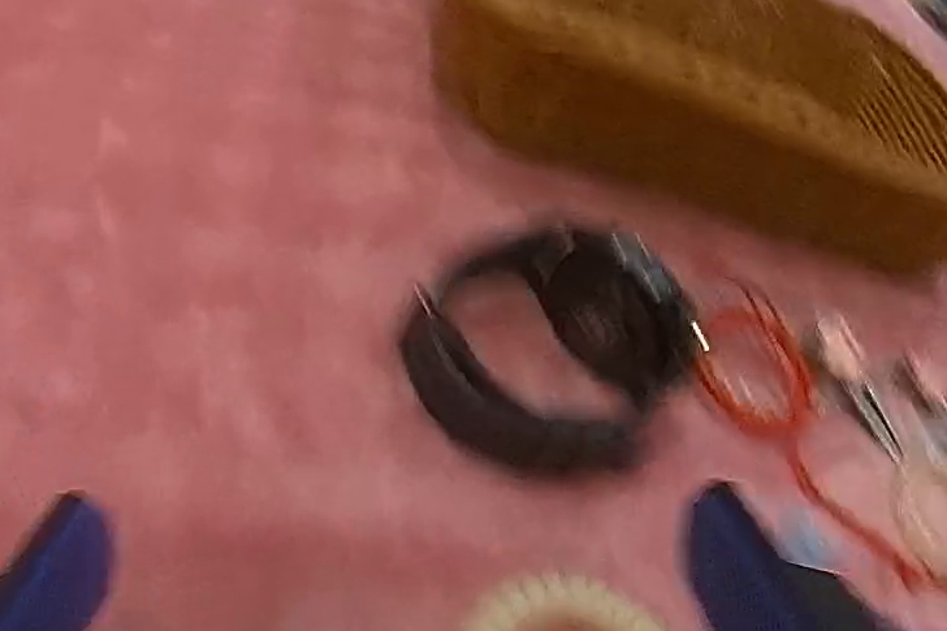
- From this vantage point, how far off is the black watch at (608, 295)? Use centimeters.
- Around 20.0 cm.
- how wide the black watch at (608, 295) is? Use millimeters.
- Somewhere near 73 mm.
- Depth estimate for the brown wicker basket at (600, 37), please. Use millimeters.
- It's about 221 mm away.
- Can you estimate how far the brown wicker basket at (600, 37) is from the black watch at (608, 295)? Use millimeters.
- I get 78 mm.
